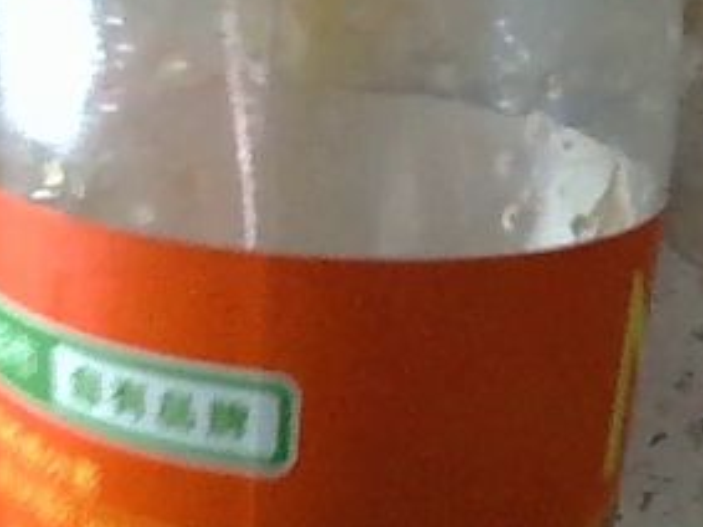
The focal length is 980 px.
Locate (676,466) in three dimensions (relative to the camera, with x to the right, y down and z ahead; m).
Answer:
(0.044, 0.027, 0.135)

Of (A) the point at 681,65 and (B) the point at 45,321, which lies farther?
(A) the point at 681,65

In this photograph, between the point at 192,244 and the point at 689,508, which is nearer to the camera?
the point at 192,244

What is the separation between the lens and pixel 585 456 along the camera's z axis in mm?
71

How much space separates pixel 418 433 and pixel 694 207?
71 millimetres

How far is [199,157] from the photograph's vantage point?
6.1 centimetres

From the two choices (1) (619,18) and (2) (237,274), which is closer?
(2) (237,274)

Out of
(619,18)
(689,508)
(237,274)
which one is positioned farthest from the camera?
(689,508)

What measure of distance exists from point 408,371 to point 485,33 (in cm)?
5.9

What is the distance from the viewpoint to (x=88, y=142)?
6.3 centimetres

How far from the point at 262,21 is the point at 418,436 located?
59 millimetres

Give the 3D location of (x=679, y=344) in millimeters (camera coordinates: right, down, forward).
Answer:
(43, 10, 128)

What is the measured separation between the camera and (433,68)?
0.106 meters

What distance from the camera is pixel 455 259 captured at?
61 mm

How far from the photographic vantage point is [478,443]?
6.5cm

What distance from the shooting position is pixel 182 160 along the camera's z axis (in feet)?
0.201

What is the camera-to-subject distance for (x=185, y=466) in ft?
0.205

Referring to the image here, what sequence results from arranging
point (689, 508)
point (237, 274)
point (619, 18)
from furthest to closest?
point (689, 508)
point (619, 18)
point (237, 274)

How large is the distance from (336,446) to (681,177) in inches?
2.86

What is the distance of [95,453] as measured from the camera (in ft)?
0.212

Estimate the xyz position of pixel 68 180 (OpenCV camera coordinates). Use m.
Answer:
(-0.018, -0.005, 0.063)
